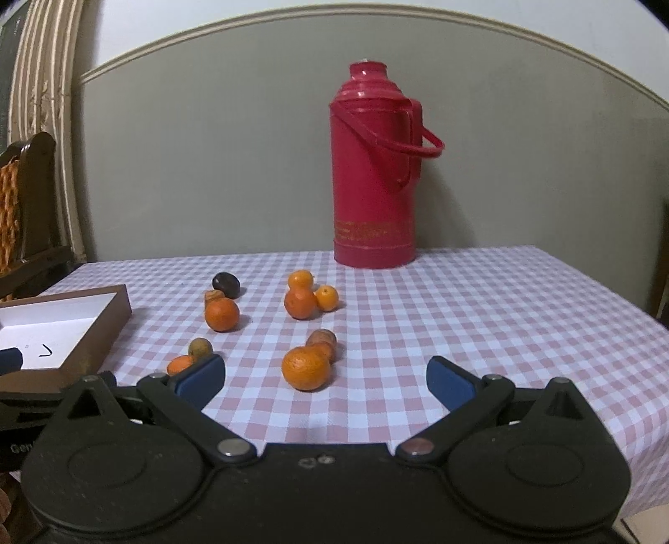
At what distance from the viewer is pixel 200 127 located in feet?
1.892

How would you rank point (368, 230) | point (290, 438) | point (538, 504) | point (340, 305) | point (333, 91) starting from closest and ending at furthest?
point (538, 504), point (290, 438), point (340, 305), point (368, 230), point (333, 91)

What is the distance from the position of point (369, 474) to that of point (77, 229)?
923mm

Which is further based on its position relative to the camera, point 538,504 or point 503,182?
point 503,182

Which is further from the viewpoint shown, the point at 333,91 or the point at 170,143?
the point at 170,143

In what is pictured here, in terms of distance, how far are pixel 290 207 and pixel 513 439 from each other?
0.616m

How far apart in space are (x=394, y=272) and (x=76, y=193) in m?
0.846

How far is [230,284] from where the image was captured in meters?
0.419

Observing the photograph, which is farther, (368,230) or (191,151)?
(191,151)

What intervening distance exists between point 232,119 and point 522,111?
63.4cm

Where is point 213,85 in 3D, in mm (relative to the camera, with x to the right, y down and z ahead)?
(-245, -423, 544)

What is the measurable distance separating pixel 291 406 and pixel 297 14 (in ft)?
2.347

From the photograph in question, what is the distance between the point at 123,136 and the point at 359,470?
83.5cm

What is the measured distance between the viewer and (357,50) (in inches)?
19.95

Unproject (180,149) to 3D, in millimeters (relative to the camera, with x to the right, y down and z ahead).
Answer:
(-327, -295, 595)

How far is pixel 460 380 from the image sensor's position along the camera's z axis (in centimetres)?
10.1

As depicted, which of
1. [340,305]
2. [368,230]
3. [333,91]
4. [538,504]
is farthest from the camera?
[333,91]

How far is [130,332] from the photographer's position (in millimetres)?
333

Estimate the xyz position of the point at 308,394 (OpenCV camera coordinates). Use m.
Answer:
(-0.015, 0.089, 0.238)

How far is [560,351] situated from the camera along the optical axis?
24.9cm

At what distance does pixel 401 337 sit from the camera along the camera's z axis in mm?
313

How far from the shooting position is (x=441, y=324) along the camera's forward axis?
1.092ft

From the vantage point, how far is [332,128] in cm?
47.7
